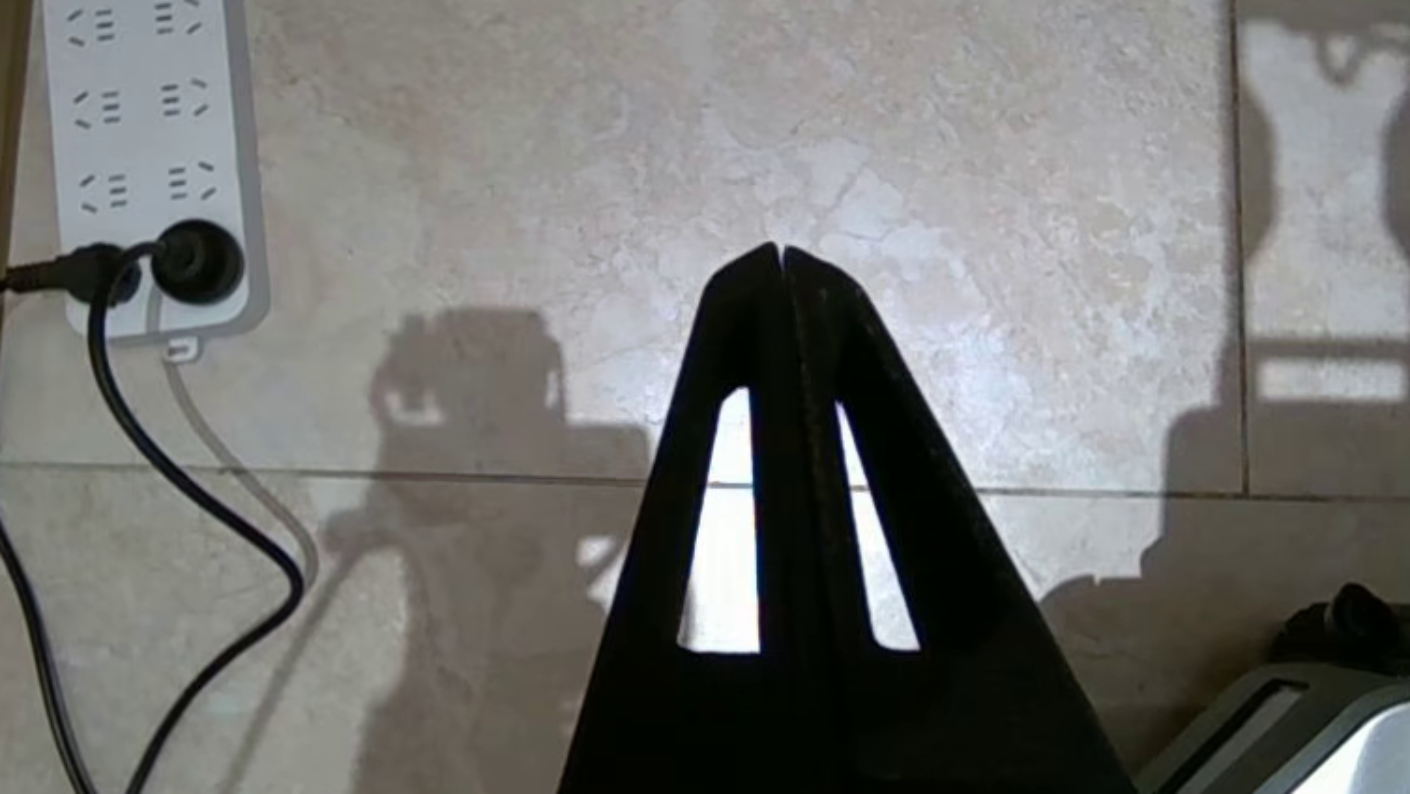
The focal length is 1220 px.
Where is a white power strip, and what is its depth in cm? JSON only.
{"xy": [146, 51], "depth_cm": 59.3}
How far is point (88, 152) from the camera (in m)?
0.587
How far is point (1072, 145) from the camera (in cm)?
64.1
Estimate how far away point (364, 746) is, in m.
0.595
